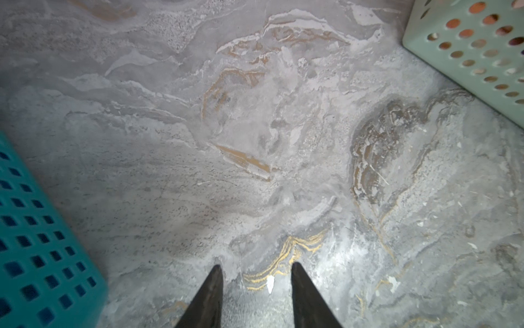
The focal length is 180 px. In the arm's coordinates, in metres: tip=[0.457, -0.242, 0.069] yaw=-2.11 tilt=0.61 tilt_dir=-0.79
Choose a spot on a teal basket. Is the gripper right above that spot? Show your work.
Teal basket: pixel (42, 241)
Spot straight below the gripper: (243, 246)
Error right in the picture ≈ -0.111 m
Error up in the picture ≈ 0.016 m
Picture right, in the arm's axes = (cos(yaw), sin(yaw)) = (cos(-2.11), sin(-2.11)) = (-0.513, -0.858)
Picture up, in the arm's axes = (-sin(yaw), cos(yaw)) = (0.858, -0.513)
Move = error right × picture right + error up × picture up = -0.111 × (-0.513, -0.858) + 0.016 × (0.858, -0.513) = (0.071, 0.087) m
Goal = tip + move = (0.457, -0.242) + (0.071, 0.087) = (0.528, -0.155) m
Length of the move = √(0.071² + 0.087²) = 0.112 m
Lined up (within 0.02 m)? 0.112 ≥ 0.02, so no
